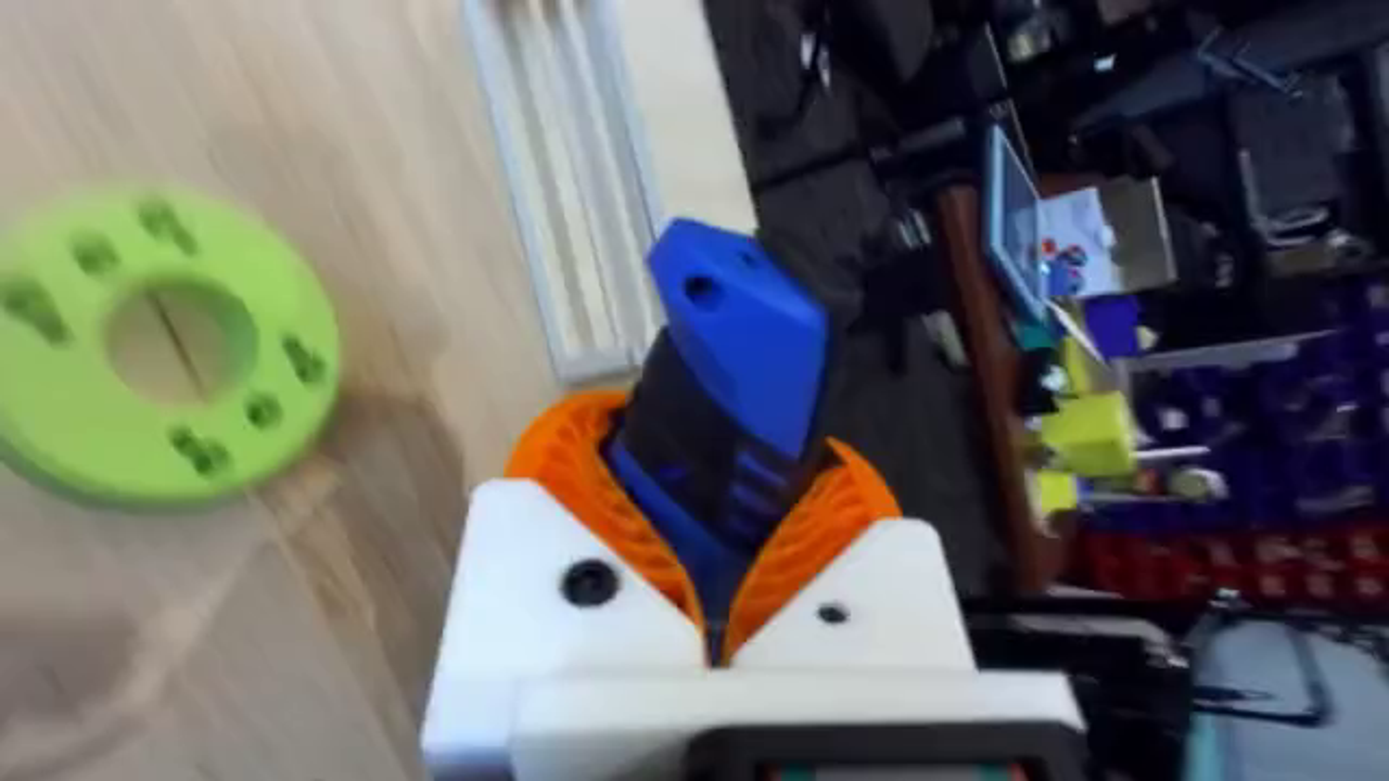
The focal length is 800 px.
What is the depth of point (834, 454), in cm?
19.3
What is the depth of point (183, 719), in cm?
20.9
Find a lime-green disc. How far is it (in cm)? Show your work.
Pixel: (133, 241)
Opposite edges: (170, 191), (170, 502)
Span in the image = 502 - 191 = 311 px
Actual span ~ 8.3 cm
Distance from the camera = focal length * actual span / span in the image = 800 * 8.3 / 311 = 21.4 cm
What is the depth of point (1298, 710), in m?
1.719
